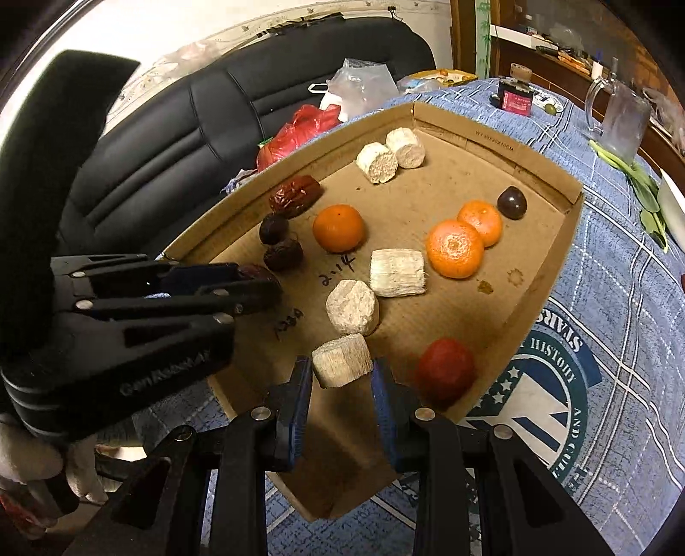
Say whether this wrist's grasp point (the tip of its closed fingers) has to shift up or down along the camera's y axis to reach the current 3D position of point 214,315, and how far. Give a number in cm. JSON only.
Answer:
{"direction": "up", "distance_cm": 2.9}

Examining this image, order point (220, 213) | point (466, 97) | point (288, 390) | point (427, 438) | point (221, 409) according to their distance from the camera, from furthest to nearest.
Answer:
point (466, 97), point (220, 213), point (221, 409), point (288, 390), point (427, 438)

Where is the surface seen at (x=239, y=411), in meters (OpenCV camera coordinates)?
(-0.047, 0.055, 0.109)

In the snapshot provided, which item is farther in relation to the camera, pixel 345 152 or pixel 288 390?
pixel 345 152

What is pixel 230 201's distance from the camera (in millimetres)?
183

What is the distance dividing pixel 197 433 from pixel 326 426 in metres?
0.079

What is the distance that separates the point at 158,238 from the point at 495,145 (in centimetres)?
103.7

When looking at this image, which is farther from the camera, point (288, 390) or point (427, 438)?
point (288, 390)

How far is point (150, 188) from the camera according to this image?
716mm

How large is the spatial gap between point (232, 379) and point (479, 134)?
0.956 ft

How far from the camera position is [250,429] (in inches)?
2.66

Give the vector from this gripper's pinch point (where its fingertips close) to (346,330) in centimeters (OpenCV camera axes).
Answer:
(0.3, -1.8, 0.8)

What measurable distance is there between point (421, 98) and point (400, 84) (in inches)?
27.75

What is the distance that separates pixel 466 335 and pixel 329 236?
4.09 inches

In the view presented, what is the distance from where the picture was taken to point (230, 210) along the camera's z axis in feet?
0.615

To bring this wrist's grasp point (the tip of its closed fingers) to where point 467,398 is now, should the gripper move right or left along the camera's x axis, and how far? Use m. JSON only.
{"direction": "right", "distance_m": 0.057}

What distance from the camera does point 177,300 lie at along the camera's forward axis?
0.086 metres

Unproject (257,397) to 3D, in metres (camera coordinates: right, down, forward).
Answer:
(-0.048, 0.060, 0.141)

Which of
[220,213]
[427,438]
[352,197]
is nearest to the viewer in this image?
[427,438]

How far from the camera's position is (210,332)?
7.8cm

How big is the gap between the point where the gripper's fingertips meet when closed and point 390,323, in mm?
42

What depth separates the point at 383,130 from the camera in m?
0.231

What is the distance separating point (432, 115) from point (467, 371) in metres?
0.256

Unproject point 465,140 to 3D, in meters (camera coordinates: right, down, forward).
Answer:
(0.130, -0.160, 0.213)

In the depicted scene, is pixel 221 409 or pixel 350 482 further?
pixel 221 409

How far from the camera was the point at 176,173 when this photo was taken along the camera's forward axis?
2.396 ft

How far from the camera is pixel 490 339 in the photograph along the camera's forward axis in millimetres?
137
